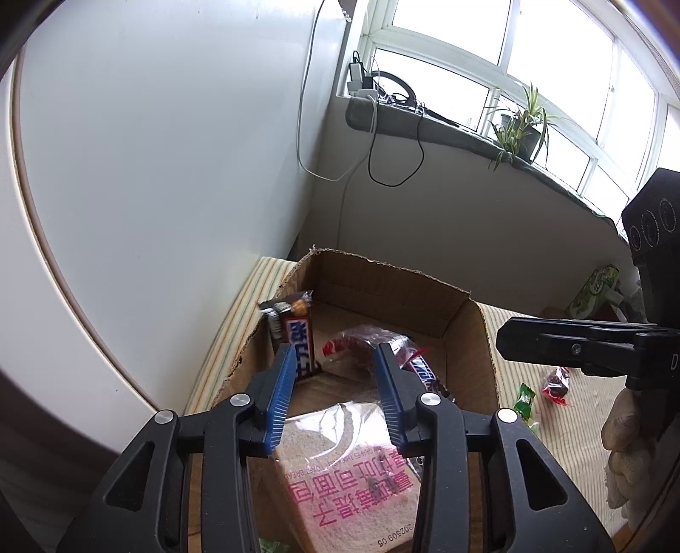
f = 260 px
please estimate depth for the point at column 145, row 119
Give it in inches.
roughly 2.9 in
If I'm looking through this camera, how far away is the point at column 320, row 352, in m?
roughly 0.218 m
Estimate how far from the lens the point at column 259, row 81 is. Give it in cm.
roughly 16.5 cm
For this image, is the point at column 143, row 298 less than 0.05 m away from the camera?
no
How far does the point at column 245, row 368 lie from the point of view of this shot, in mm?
roughly 148 mm
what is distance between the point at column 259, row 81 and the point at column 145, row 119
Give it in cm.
roughly 13.5 cm
